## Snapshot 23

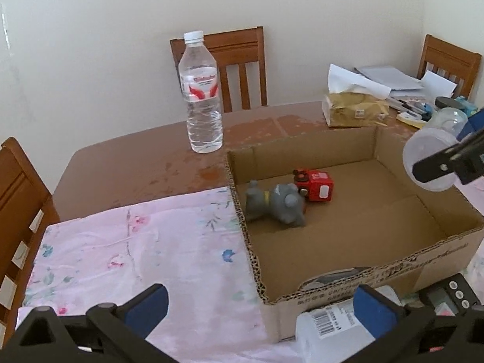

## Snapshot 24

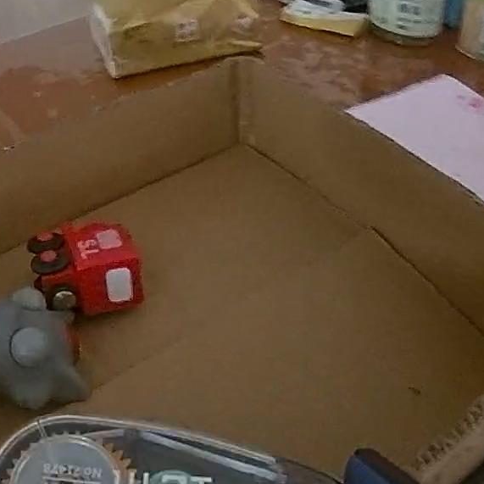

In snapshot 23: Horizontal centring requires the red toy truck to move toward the left.
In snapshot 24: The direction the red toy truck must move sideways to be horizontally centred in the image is right.
